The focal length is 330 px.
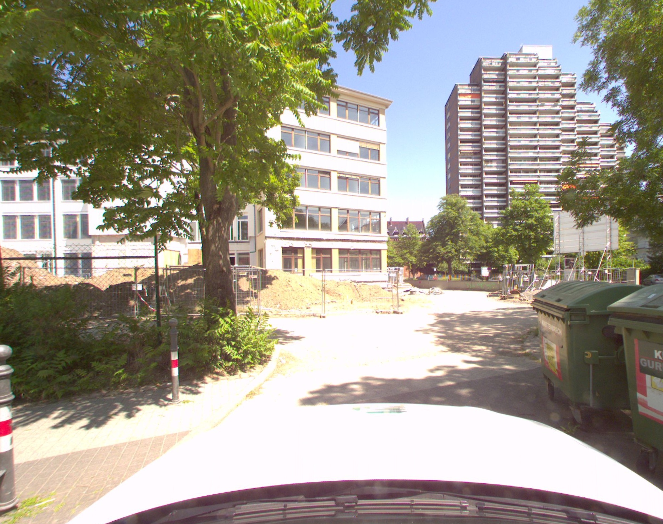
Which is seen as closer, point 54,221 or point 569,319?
point 569,319

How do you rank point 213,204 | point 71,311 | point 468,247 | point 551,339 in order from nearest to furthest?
point 551,339
point 71,311
point 213,204
point 468,247

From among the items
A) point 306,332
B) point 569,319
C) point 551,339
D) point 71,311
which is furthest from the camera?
point 306,332

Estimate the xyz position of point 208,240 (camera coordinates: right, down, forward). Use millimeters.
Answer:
(-2200, -381, 6448)

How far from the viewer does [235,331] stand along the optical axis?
578 centimetres

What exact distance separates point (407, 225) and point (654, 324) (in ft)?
180

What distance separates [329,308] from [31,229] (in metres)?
41.5

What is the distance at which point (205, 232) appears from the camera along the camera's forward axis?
658cm

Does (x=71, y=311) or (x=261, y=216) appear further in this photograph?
(x=261, y=216)

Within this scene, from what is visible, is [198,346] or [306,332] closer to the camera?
[198,346]

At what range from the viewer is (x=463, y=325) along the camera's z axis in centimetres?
1033

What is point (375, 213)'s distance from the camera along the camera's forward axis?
125 feet

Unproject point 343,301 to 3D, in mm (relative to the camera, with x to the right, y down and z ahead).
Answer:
(925, 2500, 20967)

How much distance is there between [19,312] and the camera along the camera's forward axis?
5097mm

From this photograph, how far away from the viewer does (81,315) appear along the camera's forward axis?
5.33 meters

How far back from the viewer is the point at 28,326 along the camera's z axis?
5.10m

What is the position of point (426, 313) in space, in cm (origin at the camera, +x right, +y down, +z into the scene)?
(443, 233, 1464)

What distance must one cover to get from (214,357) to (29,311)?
2488 millimetres

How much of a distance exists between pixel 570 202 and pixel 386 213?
88.9 feet

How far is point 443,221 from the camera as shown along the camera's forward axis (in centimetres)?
4613

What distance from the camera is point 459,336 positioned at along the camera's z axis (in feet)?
27.7

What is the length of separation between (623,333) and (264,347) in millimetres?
5171

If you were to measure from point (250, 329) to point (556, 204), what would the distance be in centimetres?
1024
